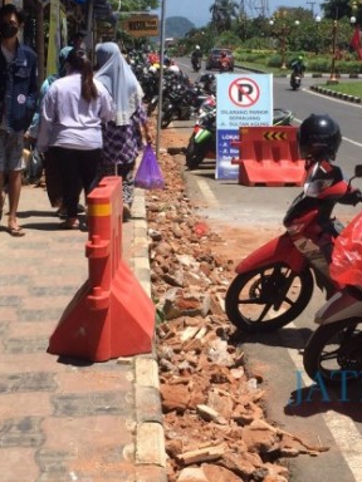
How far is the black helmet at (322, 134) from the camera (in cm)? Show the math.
Endpoints: (318, 113), (318, 160)
Actual size ≈ 30.1 cm
Size in the image = 160 - 113 = 47 px
Focal length ≈ 880 px
Distance = focal length · actual size / size in the image = 880 · 30.1 / 47 = 563.6 cm
